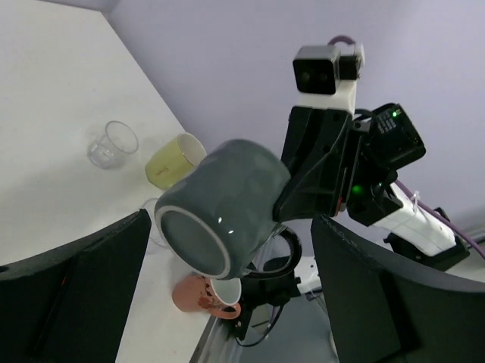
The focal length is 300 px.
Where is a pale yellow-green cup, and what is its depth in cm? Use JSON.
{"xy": [184, 153], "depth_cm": 59.1}
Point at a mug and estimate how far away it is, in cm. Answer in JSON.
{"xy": [198, 293], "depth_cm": 48.1}
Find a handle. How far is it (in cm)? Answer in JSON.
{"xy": [228, 315], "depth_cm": 53.8}
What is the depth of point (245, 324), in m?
0.62
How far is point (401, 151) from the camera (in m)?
0.32
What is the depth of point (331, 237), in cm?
11.9
